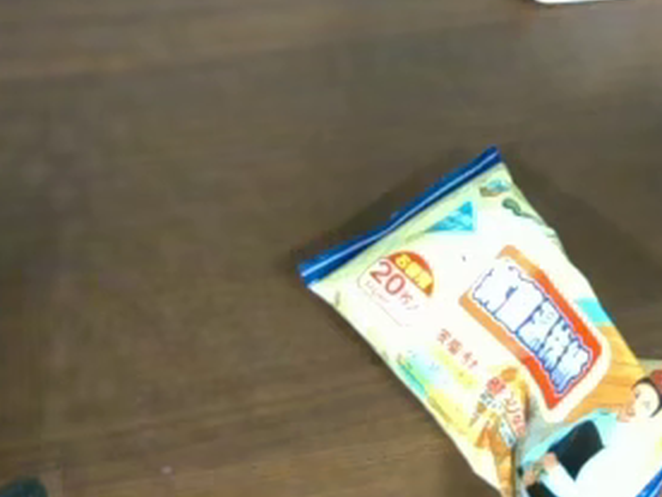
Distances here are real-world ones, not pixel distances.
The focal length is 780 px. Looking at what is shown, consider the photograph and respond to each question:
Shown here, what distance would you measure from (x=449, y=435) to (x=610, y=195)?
0.597ft

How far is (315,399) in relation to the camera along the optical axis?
422mm

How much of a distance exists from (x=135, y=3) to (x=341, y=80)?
0.17 m

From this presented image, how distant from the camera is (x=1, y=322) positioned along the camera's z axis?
46.2 cm

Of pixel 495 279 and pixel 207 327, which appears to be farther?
pixel 207 327

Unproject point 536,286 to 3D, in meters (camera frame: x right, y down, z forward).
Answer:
(0.103, 0.019, 0.382)

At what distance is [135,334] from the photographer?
1.478 feet

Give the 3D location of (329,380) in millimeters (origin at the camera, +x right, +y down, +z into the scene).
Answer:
(1, 71, 426)

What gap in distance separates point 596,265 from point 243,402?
0.703 ft

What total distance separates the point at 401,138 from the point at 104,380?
0.23m

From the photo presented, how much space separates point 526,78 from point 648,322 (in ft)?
0.62

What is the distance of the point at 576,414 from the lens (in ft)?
1.15

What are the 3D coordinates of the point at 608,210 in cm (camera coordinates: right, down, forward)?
(17.0, -2.4, 46.0)

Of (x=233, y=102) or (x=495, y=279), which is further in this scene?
(x=233, y=102)

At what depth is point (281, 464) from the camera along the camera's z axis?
1.336 ft

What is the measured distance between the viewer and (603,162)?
0.48 metres

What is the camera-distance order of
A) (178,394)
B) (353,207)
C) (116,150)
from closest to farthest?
(178,394)
(353,207)
(116,150)

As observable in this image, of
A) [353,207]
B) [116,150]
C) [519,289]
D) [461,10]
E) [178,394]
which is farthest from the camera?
[461,10]

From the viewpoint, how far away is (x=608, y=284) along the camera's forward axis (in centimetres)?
43.7

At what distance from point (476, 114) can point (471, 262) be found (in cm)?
14.5

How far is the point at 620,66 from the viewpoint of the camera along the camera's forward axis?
0.52 meters

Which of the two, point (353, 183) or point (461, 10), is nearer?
point (353, 183)

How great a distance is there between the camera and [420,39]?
540mm
